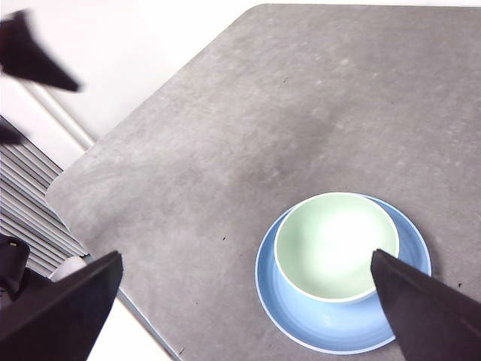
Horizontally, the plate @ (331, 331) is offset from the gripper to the right.
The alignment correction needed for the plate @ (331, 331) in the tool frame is 92 millimetres right and 218 millimetres down.
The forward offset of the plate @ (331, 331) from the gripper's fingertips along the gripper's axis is 183 millimetres.
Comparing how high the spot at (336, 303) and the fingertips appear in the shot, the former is lower.
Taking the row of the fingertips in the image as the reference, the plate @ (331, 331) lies below it.
